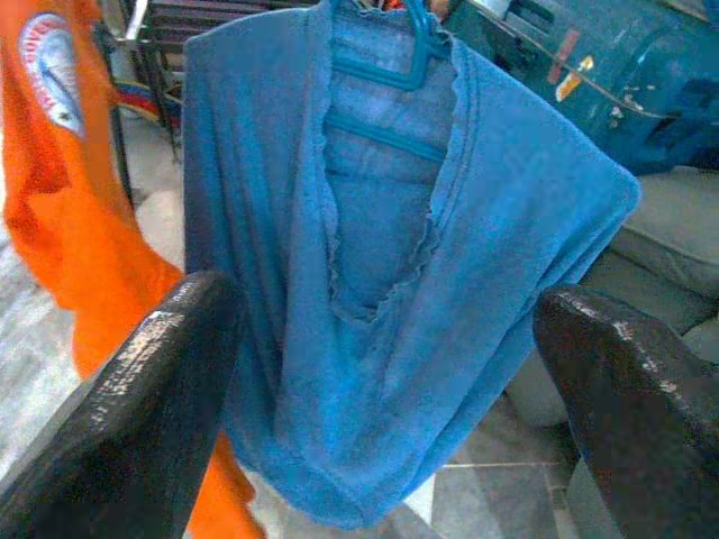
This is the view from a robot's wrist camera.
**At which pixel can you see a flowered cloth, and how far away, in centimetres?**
I can't find the flowered cloth in this picture.

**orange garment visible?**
yes

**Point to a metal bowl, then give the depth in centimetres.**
I'd need a view that shows the metal bowl, and this one doesn't.

